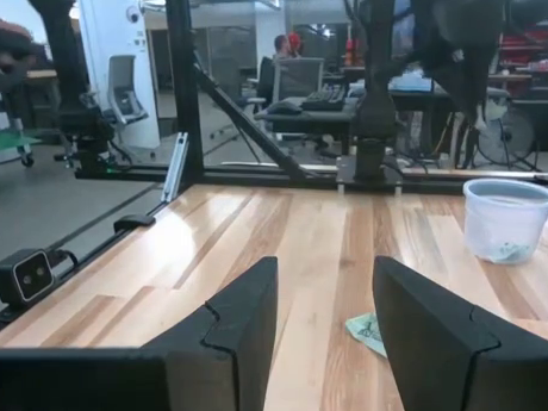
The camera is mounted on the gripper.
Say which is more distant from the camera: point (x=524, y=128) or point (x=30, y=269).

point (x=524, y=128)

Need depth of point (x=101, y=48) from the camera. Give it in centimetres. Digits only.

362

Which one is farther, camera-wise: point (x=211, y=263) or point (x=141, y=32)?

point (x=141, y=32)

Find the depth of point (x=247, y=66). Give it in centimetres. Digits only.

398

the depth at point (x=33, y=138), in centimetres? Digits only.

368

distance point (x=30, y=269) and point (x=524, y=128)
Give it in centimetres. Digits only.

370

Straight-line distance, point (x=101, y=48) to point (x=33, y=138), in centimetres? Digits only.

106

